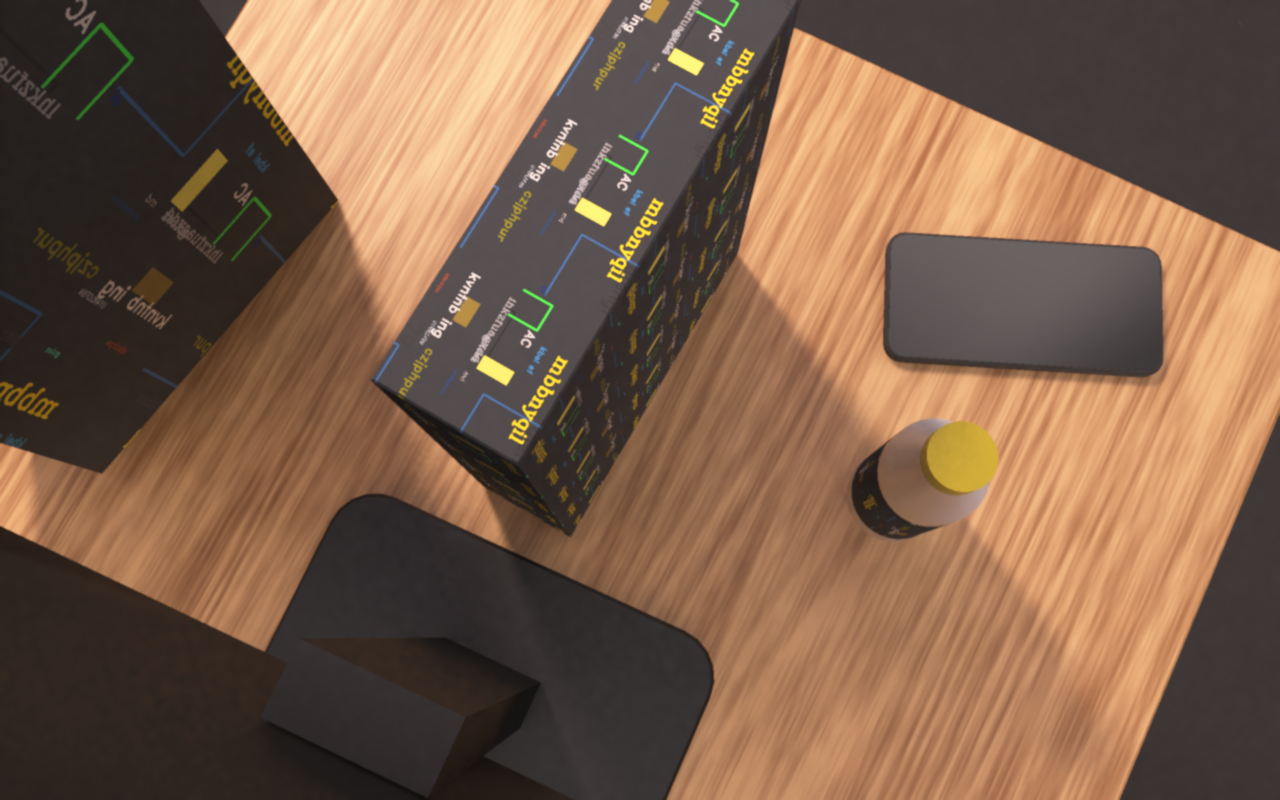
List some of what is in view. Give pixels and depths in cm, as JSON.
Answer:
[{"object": "phone", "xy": [1023, 305], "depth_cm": 65.9}]

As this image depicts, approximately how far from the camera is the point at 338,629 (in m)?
0.62

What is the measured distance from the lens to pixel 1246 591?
4.691ft

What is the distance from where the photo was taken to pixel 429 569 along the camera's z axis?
63.0 cm

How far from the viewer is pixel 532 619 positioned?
62.5 centimetres

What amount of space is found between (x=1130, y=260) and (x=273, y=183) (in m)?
0.46

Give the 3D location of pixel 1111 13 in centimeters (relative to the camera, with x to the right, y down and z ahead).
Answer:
(61.7, -50.6, 157.4)

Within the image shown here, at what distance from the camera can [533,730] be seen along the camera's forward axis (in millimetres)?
614

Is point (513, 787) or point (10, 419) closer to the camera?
point (513, 787)

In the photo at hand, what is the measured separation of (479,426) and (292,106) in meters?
0.39

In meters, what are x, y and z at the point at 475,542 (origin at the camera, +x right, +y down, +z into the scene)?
(-0.087, 0.075, 0.633)

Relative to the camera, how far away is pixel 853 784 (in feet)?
2.03

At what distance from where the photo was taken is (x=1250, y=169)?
1532mm

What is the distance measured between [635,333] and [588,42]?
0.367ft

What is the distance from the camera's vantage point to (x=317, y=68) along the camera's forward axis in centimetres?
69.6

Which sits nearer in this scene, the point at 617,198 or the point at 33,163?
the point at 617,198

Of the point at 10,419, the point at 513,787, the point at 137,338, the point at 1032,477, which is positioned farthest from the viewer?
the point at 1032,477

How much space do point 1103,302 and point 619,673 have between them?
331mm
